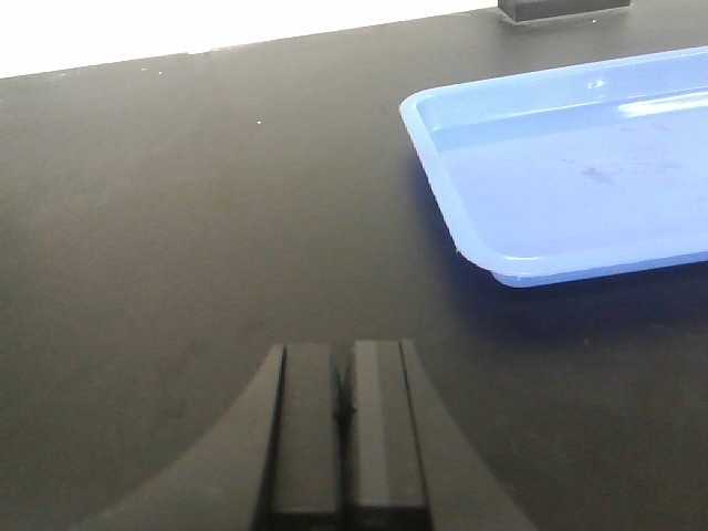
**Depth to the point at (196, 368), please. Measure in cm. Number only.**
29.4

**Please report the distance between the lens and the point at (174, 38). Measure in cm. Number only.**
78.1

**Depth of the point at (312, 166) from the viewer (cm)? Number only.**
46.1

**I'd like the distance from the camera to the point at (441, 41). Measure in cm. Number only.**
68.3

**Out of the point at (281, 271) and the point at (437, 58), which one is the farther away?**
point at (437, 58)

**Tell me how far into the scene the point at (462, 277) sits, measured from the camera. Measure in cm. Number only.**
32.3

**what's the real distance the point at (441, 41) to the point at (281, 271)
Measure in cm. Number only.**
45.7

